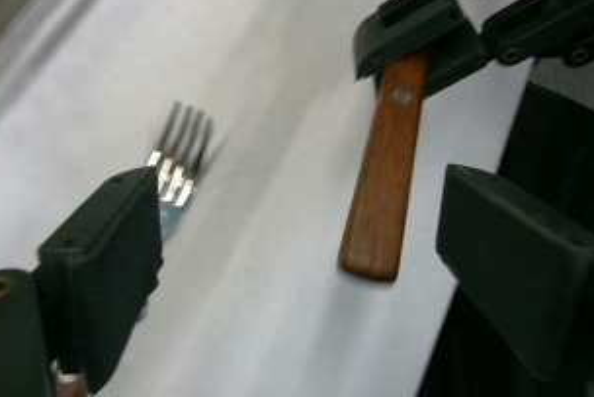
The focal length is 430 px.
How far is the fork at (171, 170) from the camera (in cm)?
19.4
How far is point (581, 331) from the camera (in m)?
0.07
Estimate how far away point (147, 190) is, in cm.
9.1
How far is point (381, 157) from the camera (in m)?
0.13
